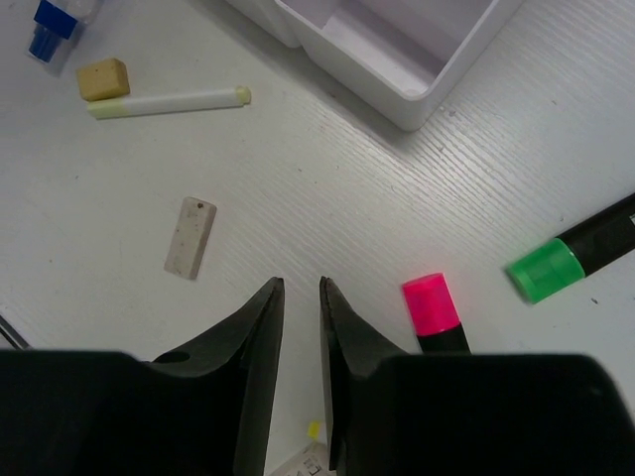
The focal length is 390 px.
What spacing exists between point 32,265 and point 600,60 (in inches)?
16.48

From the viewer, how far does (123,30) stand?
0.281 metres

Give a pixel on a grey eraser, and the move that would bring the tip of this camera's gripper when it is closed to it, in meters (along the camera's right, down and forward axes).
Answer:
[190, 236], offset (-0.081, -0.022, 0.116)

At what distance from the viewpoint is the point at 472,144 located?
0.237m

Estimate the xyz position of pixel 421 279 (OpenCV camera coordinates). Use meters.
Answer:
(0.065, 0.022, 0.244)

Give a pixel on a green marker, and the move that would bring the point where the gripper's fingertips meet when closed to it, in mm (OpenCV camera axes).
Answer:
(556, 260), offset (140, -7, 67)

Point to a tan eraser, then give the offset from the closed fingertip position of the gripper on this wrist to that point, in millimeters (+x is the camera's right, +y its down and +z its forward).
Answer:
(103, 79), offset (-145, -133, 123)

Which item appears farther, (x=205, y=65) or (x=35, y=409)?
(x=205, y=65)

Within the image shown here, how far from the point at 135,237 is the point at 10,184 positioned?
121 mm

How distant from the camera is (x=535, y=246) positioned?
0.232m

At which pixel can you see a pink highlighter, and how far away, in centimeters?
(432, 305), 23.1 centimeters

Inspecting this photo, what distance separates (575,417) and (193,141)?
0.280 metres

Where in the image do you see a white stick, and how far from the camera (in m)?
(170, 101), 0.273 m

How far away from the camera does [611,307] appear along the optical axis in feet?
0.738

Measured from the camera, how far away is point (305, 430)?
267mm

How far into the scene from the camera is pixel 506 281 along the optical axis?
0.236m

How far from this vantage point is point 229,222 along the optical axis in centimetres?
27.1

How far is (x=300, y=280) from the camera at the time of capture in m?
0.263

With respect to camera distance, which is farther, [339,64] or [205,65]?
[205,65]

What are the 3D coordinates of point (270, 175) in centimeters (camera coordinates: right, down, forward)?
(-3.2, -4.7, 26.3)

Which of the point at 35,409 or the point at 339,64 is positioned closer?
the point at 35,409

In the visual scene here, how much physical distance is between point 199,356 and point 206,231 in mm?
205
